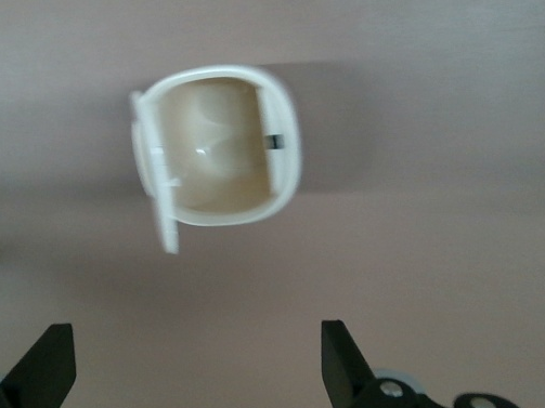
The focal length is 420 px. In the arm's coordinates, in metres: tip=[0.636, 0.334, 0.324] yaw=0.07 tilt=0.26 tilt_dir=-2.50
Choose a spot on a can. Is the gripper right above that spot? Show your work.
Can: at (280, 145)
Going straight down, the gripper lands at: (283, 145)
Gap right in the image ≈ 0.009 m
Gap up in the image ≈ 0.027 m
Image right, in the arm's axes = (cos(yaw), sin(yaw)) = (cos(0.07), sin(0.07)) = (0.998, 0.070)
Image up, in the arm's axes = (-sin(yaw), cos(yaw)) = (-0.070, 0.998)
Move = gap right × image right + gap up × image up = 0.009 × (0.998, 0.070) + 0.027 × (-0.070, 0.998) = (0.007, 0.028) m
Goal = tip + move = (0.636, 0.334) + (0.007, 0.028) = (0.643, 0.362) m
Length of the move = √(0.007² + 0.028²) = 0.029 m
Lined up (within 0.02 m)? 0.029 ≥ 0.02, so no
